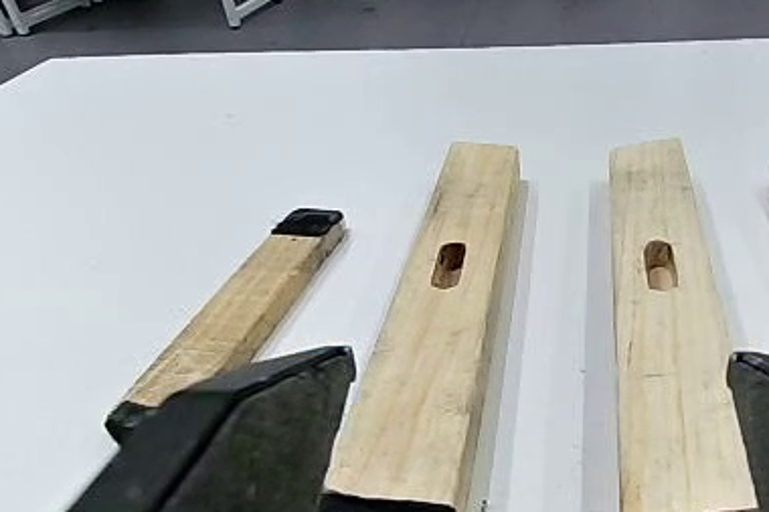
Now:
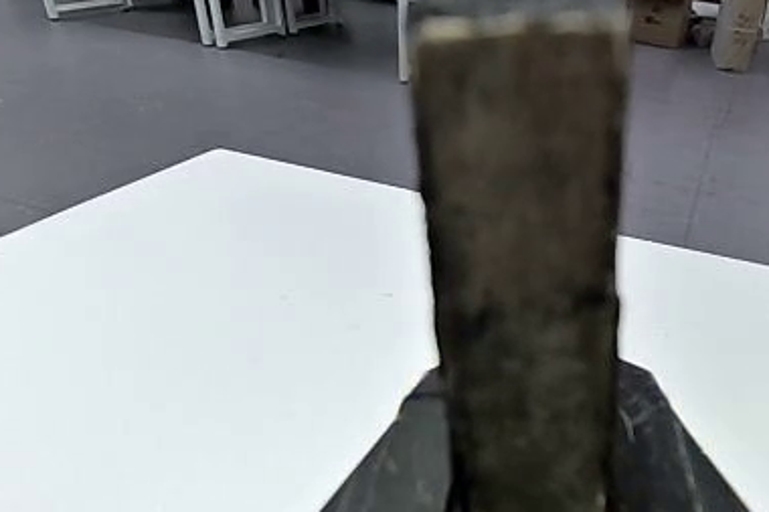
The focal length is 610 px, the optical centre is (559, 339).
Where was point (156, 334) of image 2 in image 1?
[49, 178]
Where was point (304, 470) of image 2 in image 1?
[193, 218]
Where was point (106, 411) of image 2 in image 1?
[29, 222]
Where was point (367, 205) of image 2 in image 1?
[206, 72]
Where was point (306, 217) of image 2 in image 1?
[148, 89]
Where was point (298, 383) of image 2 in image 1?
[174, 180]
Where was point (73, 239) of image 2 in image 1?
out of view
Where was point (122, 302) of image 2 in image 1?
[13, 168]
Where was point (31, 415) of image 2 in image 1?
out of view
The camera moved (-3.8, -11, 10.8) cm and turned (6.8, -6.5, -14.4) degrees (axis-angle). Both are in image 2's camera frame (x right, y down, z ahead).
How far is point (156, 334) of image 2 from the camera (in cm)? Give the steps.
Match in image 1: (49, 178)
Lens distortion: small
Corrected for the turn = (49, 178) rotated by (-6.8, 6.5, 14.4) degrees = (210, 162)
Parallax in y = 162 - 334 = -172 px
Pixels from centre = 162 - 339 = -177 px
Depth = (focal length * move down - pixels from centre * move ahead) / parallax = (610 * (-11) - (-177) * 10.8) / (-172) = (-6710 - (-1911.6)) / (-172) = -4798.4 / (-172) = 27.9 cm
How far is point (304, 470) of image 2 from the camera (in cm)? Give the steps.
Match in image 1: (193, 218)
Lens distortion: small
Corrected for the turn = (193, 218) rotated by (-6.8, 6.5, 14.4) degrees = (317, 224)
Parallax in y = 224 - 470 = -246 px
Pixels from centre = 224 - 339 = -115 px
Depth = (focal length * move down - pixels from centre * move ahead) / parallax = (610 * (-11) - (-115) * 10.8) / (-246) = (-6710 - (-1242)) / (-246) = -5468 / (-246) = 22.2 cm
